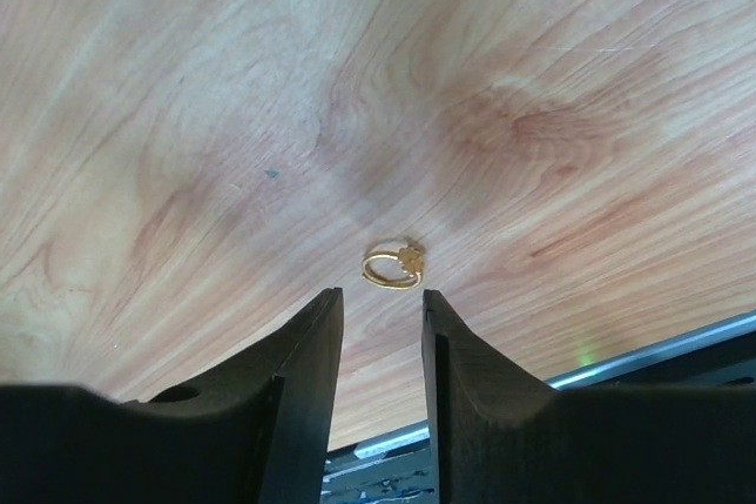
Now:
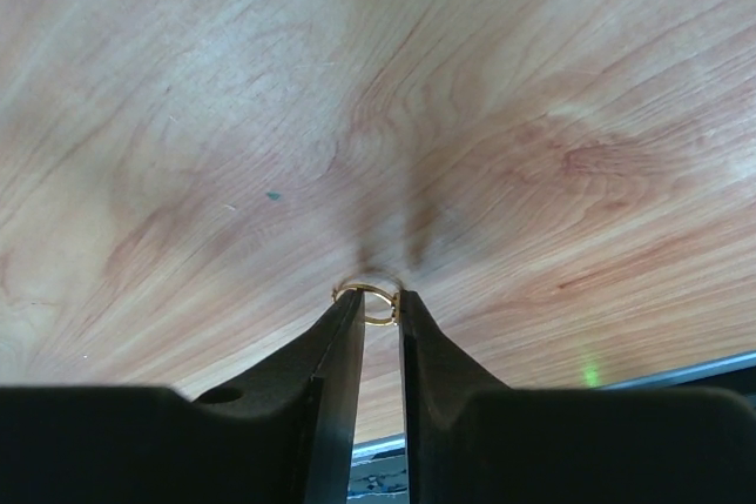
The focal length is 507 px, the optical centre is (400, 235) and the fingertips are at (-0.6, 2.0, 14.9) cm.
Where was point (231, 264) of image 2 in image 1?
[240, 243]
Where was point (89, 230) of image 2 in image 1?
[119, 214]
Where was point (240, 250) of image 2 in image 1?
[246, 229]
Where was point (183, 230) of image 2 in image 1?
[198, 211]
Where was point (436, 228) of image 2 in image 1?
[413, 199]
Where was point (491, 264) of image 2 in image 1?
[466, 234]
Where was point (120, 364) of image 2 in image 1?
[146, 353]
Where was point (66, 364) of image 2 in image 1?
[98, 355]
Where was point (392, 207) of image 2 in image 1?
[373, 180]
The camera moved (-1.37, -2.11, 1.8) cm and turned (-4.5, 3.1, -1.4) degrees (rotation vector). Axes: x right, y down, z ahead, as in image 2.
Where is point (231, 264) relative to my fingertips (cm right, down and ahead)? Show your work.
Match in image 1: (240, 243)
Lens distortion: small
Corrected for the turn = (240, 243) rotated by (4.5, -3.1, 1.4) degrees = (209, 199)
Disparity in y = 199 - 264 = -65 px
Pixels from centre = 199 - 235 = -36 px
Depth = (focal length * move down - pixels from centre * move ahead) / disparity = (507 * (-2.11) - (-36) * 1.8) / (-65) = (-1069.77 - (-64.8)) / (-65) = -1004.97 / (-65) = 15.5 cm
Right of the camera = (x - centre x) * depth / focal length = (231 - 400) * 15.5 / 507 = -5.2 cm
Down from the camera = (y - centre y) * depth / focal length = (264 - 235) * 15.5 / 507 = 0.9 cm
Offset = (right, down, depth) - fingertips = (-5.2, 0.9, 15.5) - (-0.6, 2.0, 14.9) = (-4.6, -1.1, 0.6) cm
Between the fingers? maybe
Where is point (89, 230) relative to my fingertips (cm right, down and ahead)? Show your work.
Match in image 1: (119, 214)
Lens distortion: small
Corrected for the turn = (119, 214) rotated by (4.5, -3.1, 1.4) degrees = (81, 165)
Disparity in y = 165 - 230 = -65 px
Pixels from centre = 165 - 235 = -70 px
Depth = (focal length * move down - pixels from centre * move ahead) / disparity = (507 * (-2.11) - (-70) * 1.8) / (-65) = (-1069.77 - (-126)) / (-65) = -943.77 / (-65) = 14.5 cm
Right of the camera = (x - centre x) * depth / focal length = (89 - 400) * 14.5 / 507 = -8.9 cm
Down from the camera = (y - centre y) * depth / focal length = (230 - 235) * 14.5 / 507 = -0.1 cm
Offset = (right, down, depth) - fingertips = (-8.9, -0.1, 14.5) - (-0.6, 2.0, 14.9) = (-8.3, -2.1, -0.4) cm
Between the fingers? no
